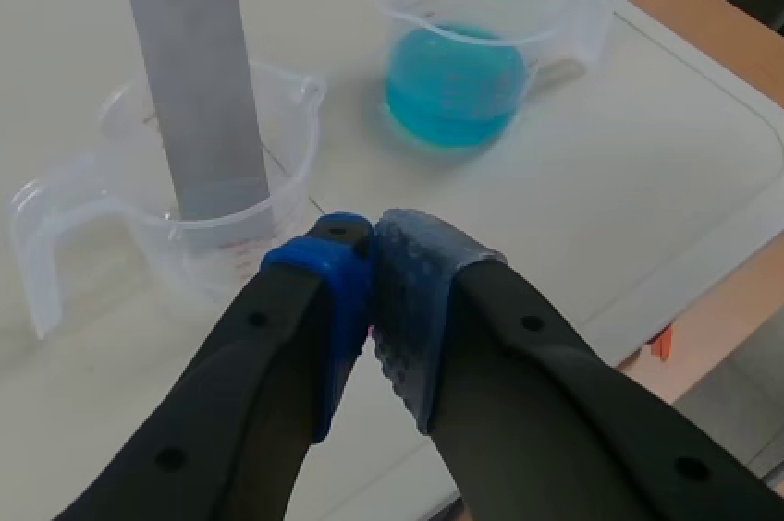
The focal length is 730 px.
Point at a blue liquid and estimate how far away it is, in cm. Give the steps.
Pixel: (455, 95)
Endpoints: (388, 78), (517, 105)
Span in pixels = √((517 - 388)² + (105 - 78)²) = 132 px
Actual span ≈ 7.0 cm
Distance = focal length · actual span / span in pixels = 730 · 7.0 / 132 = 38.7 cm
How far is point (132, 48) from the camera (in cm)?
44.0
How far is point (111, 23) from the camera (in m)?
0.452
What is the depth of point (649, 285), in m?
0.354
